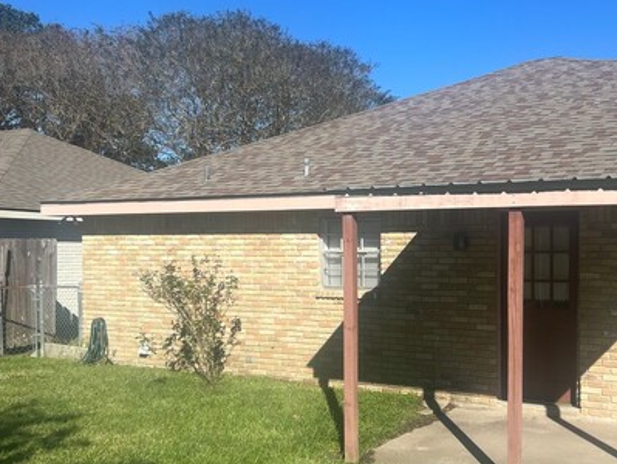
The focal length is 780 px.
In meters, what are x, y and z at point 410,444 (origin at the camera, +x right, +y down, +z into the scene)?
(0.99, 2.07, 7.48)

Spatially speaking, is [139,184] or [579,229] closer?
[579,229]

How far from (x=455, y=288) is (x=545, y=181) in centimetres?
340

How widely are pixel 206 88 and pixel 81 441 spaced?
2864cm

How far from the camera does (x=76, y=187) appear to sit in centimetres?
1975

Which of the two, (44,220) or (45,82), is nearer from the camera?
(44,220)

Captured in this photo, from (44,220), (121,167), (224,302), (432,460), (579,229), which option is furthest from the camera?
(121,167)

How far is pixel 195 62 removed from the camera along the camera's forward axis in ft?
115

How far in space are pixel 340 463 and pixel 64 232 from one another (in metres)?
13.4

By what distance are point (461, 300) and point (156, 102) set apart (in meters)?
27.8

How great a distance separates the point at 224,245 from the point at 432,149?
11.2 ft

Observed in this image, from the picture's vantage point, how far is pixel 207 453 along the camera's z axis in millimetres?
7123

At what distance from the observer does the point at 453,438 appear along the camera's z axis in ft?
25.2

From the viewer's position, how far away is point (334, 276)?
10.8 meters

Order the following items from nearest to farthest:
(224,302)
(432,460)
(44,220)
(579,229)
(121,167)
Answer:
(432,460) → (579,229) → (224,302) → (44,220) → (121,167)

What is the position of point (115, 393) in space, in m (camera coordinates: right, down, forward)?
(-2.42, 2.04, 10.08)

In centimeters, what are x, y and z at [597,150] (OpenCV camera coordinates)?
(312, -88, 823)

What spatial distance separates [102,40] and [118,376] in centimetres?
2757

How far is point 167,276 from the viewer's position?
10885 mm

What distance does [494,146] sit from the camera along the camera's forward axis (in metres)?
9.61

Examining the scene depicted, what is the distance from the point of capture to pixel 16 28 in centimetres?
4436

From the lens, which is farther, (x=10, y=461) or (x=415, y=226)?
(x=415, y=226)

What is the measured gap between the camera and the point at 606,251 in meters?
8.32
